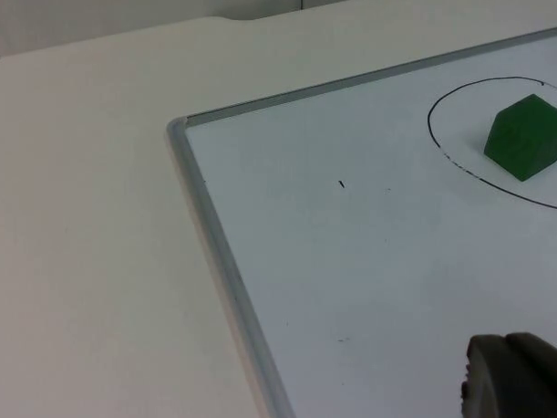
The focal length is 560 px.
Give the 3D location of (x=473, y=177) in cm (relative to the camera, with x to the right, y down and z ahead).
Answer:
(18.5, -3.0, 53.1)

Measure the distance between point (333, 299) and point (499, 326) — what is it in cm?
12.6

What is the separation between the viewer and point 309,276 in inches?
18.05

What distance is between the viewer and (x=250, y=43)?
69.8 cm

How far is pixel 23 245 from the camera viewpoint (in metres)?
0.487

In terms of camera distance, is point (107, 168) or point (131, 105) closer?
point (107, 168)

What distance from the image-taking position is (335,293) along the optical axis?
0.447 meters

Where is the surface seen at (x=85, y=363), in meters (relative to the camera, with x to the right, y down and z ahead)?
(-0.141, 0.113, 0.412)

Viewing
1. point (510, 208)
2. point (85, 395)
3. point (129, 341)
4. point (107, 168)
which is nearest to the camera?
point (85, 395)

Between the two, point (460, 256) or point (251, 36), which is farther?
point (251, 36)

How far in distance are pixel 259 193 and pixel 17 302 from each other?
0.221 m

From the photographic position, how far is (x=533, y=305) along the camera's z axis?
1.429 feet

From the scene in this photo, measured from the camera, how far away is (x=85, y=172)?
1.794 feet

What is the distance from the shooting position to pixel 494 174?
0.531 m

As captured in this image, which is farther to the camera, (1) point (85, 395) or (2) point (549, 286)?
(2) point (549, 286)

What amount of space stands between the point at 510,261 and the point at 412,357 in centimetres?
12.8

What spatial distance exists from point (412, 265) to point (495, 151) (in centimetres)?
15.5

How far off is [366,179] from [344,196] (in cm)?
3.2

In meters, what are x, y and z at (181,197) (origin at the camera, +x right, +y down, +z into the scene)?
(-0.090, -0.011, 0.523)

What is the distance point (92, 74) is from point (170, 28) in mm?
125

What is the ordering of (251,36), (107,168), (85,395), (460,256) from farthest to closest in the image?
(251,36) > (107,168) > (460,256) > (85,395)

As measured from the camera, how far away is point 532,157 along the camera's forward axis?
1.651 feet

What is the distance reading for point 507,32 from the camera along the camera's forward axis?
0.703m
